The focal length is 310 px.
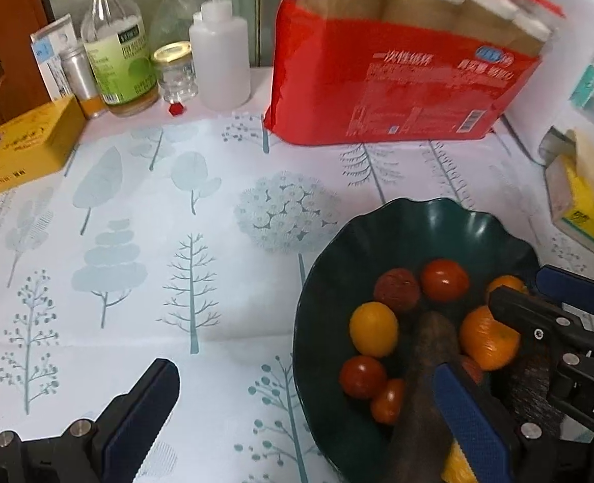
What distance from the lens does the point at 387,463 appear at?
129 millimetres

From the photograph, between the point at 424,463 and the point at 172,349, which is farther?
the point at 172,349

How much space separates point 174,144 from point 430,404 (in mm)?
320

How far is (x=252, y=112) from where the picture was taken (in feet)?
1.098

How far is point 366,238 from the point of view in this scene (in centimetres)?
22.8

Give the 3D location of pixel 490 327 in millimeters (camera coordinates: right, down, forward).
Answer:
(127, 53, 171)

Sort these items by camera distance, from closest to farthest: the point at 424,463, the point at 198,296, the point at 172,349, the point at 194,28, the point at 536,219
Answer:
the point at 424,463
the point at 172,349
the point at 198,296
the point at 194,28
the point at 536,219

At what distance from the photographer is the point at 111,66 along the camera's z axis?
0.873 feet

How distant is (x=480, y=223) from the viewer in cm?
24.0

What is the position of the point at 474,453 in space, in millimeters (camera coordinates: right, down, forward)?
(52, 60, 64)

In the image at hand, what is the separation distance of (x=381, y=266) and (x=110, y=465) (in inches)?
8.28

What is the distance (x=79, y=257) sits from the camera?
0.230 metres

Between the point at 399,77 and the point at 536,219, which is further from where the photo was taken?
the point at 536,219

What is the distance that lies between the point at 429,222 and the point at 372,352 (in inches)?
4.81

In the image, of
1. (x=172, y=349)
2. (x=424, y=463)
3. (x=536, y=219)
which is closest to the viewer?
(x=424, y=463)

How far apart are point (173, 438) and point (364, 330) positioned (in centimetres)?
14.5

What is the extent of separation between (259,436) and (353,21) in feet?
0.925

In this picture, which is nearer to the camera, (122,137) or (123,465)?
(123,465)

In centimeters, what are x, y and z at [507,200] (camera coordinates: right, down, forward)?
(23.2, -5.1, 29.1)

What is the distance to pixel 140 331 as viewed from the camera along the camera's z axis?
0.201 metres

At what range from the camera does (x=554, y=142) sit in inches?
11.50

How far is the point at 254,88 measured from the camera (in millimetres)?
363

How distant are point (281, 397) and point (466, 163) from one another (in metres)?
0.309
